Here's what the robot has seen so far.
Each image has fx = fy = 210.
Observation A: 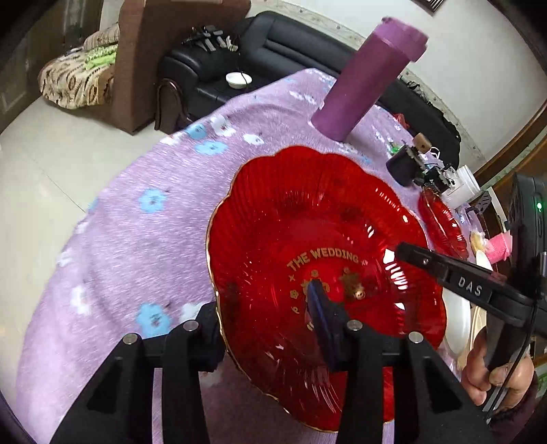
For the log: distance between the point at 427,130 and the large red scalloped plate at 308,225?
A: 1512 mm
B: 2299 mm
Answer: A
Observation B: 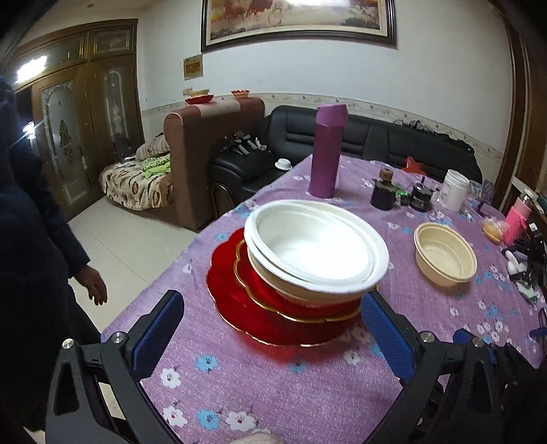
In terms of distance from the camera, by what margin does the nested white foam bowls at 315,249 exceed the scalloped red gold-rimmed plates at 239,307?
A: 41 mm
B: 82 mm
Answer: A
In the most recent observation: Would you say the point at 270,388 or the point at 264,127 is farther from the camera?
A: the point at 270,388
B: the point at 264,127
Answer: B
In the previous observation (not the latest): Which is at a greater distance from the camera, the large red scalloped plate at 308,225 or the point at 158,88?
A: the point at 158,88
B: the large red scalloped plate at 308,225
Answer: A
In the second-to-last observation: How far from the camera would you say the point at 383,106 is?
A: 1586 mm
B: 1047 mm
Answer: B
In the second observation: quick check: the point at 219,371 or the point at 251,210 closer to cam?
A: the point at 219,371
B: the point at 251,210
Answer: A
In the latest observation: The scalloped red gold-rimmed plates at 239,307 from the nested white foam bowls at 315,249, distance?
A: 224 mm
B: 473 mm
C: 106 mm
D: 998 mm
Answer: C
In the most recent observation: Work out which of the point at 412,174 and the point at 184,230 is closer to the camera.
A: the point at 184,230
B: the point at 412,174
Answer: B
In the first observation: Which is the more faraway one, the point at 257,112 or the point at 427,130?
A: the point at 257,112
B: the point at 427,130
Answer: B
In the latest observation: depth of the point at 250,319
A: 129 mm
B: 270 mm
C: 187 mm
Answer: C
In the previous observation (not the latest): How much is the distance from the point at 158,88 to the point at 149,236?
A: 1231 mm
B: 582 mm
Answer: A
